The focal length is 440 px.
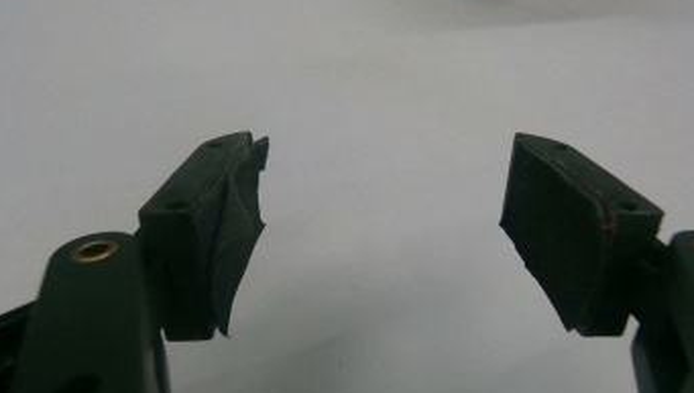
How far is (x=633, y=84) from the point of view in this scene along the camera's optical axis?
0.812 feet

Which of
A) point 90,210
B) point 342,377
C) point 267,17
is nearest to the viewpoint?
point 342,377

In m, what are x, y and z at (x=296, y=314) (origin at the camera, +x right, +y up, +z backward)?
(-0.015, -0.036, -0.134)

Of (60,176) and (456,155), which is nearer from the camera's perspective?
(60,176)

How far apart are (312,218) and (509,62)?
161 millimetres

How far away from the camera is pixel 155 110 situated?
186 millimetres

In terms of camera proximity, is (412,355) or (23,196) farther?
(23,196)

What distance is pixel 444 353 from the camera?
13.1 cm

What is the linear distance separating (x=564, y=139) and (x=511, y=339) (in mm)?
113

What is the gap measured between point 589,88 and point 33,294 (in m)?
0.265

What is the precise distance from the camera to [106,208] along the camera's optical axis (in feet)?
0.498

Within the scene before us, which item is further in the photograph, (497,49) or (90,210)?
(497,49)

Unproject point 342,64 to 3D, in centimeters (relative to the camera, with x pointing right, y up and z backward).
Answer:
(-0.2, 6.8, -22.5)

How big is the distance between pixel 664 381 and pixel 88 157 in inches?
7.12

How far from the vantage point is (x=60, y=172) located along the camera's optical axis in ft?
0.525

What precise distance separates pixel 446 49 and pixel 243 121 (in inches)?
5.01

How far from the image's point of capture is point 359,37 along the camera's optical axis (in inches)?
9.66

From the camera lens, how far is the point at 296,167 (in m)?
0.174

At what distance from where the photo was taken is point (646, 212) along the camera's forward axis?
74mm

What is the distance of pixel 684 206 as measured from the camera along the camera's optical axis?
18.5 centimetres

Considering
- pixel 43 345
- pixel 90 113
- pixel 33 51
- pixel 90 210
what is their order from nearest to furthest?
pixel 43 345 < pixel 90 210 < pixel 90 113 < pixel 33 51

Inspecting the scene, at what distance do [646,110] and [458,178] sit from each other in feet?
0.427

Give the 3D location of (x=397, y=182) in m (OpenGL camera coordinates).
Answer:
(0.020, 0.006, -0.175)
